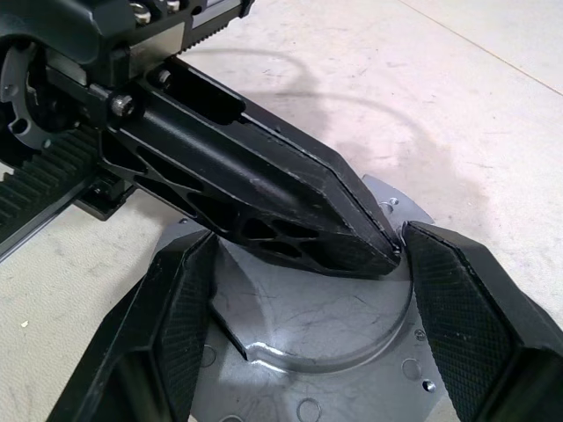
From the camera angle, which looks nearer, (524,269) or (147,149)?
(147,149)

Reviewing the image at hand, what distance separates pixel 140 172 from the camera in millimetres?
84

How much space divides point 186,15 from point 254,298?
7.1 cm

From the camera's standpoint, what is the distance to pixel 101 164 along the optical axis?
85mm

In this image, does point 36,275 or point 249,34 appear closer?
point 36,275

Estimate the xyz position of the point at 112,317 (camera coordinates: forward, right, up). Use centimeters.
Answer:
(6.5, -3.1, -2.0)

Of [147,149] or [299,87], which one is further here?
[299,87]

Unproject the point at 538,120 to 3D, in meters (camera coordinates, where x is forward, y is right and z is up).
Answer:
(0.195, 0.149, 0.051)

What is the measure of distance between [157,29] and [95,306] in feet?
0.314

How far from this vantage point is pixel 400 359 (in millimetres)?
86

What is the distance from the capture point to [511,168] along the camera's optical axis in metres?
0.173

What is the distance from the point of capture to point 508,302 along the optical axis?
6.2cm

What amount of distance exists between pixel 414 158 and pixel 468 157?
2.8cm

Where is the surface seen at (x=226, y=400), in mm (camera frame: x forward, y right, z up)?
(79, -11, -43)

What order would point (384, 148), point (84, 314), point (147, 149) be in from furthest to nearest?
point (384, 148) → point (84, 314) → point (147, 149)

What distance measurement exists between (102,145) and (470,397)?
0.095m

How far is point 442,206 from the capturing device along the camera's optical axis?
0.517 ft

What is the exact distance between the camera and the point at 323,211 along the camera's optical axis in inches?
3.12

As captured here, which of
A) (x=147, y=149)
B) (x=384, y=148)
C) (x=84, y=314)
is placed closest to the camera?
(x=147, y=149)

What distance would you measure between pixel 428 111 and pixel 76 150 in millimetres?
183

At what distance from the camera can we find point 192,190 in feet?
0.261

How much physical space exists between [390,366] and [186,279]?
0.177ft

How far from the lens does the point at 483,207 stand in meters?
0.158
